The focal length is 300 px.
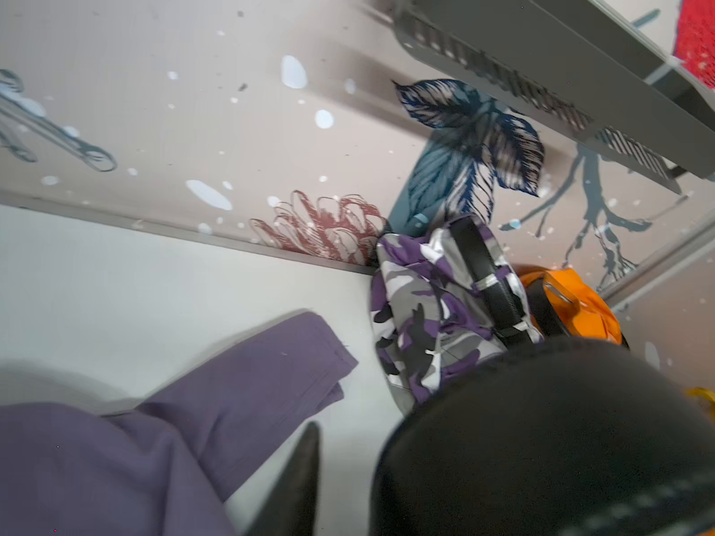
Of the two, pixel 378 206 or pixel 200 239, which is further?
pixel 378 206

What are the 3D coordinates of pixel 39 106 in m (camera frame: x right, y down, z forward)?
(-0.358, -0.171, 0.344)

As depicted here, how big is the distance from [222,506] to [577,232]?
2.362ft

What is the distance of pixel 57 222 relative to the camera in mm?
384

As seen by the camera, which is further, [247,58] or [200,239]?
[200,239]

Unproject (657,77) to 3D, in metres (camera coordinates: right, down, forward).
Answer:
(0.362, -0.216, 0.351)

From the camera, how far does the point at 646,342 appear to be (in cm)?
69.1

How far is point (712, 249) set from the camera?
61.2cm

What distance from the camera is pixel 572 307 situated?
1.659 ft

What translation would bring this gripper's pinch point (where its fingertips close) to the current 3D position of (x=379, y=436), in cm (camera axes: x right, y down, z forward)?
(2.5, 14.2, 27.3)

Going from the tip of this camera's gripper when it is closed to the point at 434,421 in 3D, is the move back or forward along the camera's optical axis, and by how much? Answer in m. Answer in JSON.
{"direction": "back", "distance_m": 0.029}

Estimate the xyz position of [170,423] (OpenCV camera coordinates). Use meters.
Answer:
(-0.173, 0.134, 0.285)

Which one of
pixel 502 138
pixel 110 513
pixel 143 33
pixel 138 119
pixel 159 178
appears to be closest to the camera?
pixel 110 513

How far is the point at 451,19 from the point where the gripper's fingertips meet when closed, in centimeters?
24.0

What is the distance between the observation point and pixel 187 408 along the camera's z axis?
0.296 metres

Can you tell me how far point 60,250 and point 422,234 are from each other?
0.517 meters

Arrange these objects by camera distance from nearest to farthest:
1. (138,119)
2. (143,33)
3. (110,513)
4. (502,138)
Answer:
(110,513), (143,33), (138,119), (502,138)

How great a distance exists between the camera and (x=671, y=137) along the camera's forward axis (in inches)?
11.01

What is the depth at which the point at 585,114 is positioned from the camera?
0.262 m

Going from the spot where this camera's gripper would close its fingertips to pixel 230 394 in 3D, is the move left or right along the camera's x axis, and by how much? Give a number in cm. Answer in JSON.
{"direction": "left", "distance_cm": 13.4}

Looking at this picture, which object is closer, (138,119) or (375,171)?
(138,119)

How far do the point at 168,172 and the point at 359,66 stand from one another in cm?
28.7

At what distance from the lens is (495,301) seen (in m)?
0.419

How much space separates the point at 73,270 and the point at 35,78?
19.6 cm

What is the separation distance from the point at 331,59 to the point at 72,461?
16.70 inches

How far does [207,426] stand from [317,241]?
31.5cm

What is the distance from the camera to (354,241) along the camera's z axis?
1.799 feet
